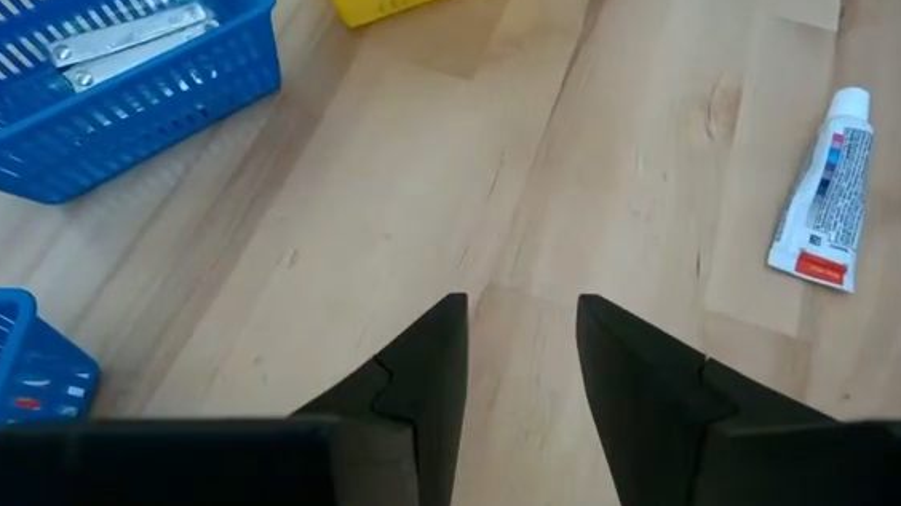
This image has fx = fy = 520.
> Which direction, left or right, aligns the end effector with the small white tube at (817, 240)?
Right.
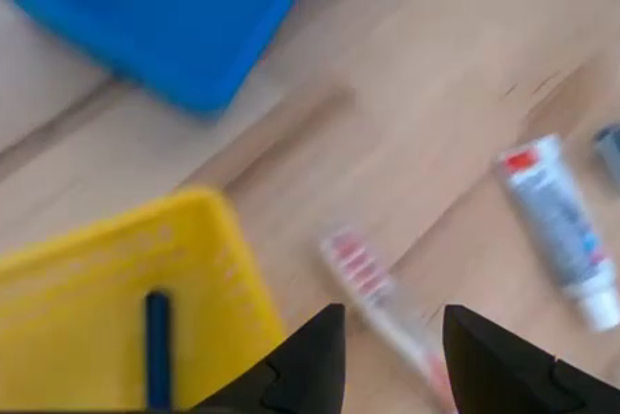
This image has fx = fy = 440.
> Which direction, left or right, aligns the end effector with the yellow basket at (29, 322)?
Left.
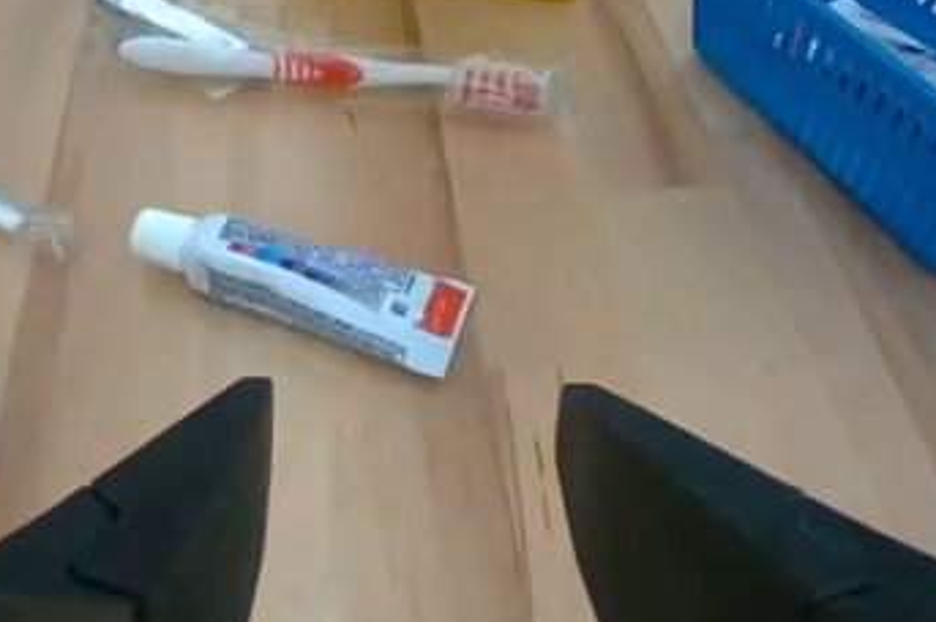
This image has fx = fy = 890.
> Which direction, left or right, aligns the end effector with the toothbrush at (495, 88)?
Right.
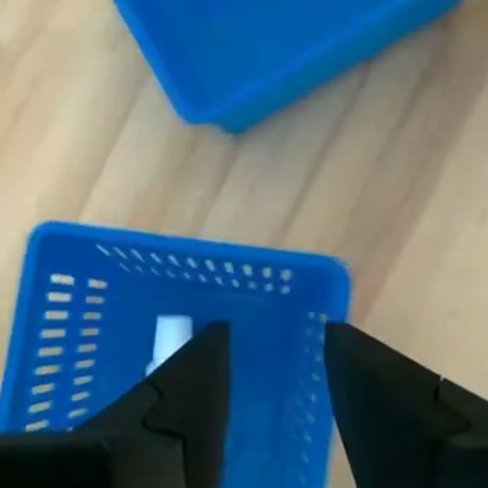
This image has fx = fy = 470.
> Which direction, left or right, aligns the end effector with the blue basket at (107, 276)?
Left.
